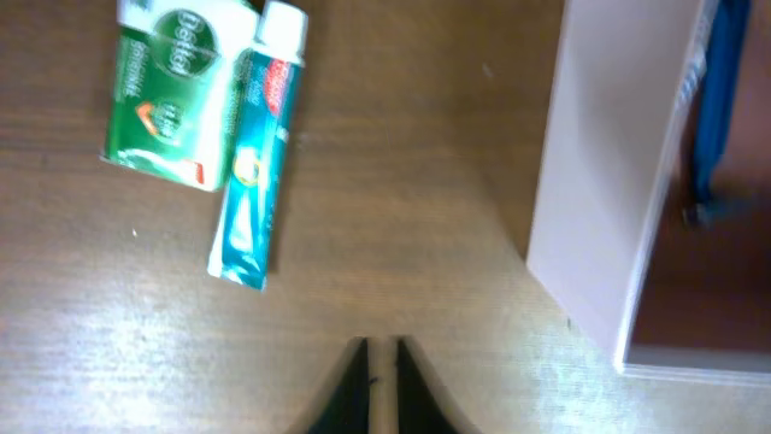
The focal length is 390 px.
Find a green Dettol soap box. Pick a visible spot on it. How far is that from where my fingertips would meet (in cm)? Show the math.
Where the fingertips would meet: at (382, 356), depth ≈ 9.5 cm
Green Dettol soap box: at (186, 36), depth ≈ 16.7 cm
Forward = object depth − fingertip depth = 16.7 − 9.5 = 7.2 cm
Right of the fingertips ≈ -8.5 cm
Down from the fingertips ≈ -11.2 cm
Distance = √(forward² + right² + down²) = √(7.2² + (-8.5)² + (-11.2)²) = 15.8 cm
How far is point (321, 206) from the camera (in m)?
0.22
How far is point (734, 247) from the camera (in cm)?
21.9
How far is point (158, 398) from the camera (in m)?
0.26
